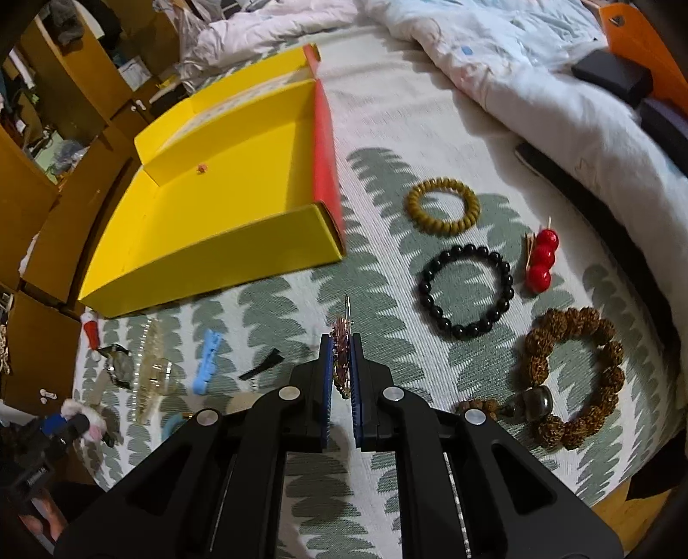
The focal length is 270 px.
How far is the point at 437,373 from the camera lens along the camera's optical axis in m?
0.146

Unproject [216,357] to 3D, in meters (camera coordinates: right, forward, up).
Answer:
(-0.101, 0.193, -0.067)

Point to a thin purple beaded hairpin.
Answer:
(342, 344)

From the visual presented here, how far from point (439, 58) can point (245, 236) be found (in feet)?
1.256

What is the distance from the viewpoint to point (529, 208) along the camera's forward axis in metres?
0.182

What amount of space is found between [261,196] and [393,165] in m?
0.130

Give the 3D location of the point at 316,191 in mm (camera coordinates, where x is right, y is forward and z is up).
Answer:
(-13, 145, 48)

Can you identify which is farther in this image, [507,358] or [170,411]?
[170,411]

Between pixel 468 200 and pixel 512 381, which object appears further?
pixel 468 200

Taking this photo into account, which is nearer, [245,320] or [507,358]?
[507,358]

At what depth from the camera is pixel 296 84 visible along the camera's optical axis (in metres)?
0.280

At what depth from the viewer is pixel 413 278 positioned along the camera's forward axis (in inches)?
6.83

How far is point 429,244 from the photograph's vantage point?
18.0 centimetres

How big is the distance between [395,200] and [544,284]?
13.0 centimetres

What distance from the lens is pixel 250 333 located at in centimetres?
18.9

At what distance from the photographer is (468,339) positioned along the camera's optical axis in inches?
5.81

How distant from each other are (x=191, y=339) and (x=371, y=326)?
162 millimetres

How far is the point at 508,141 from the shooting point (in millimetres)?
223

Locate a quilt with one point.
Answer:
(537, 86)
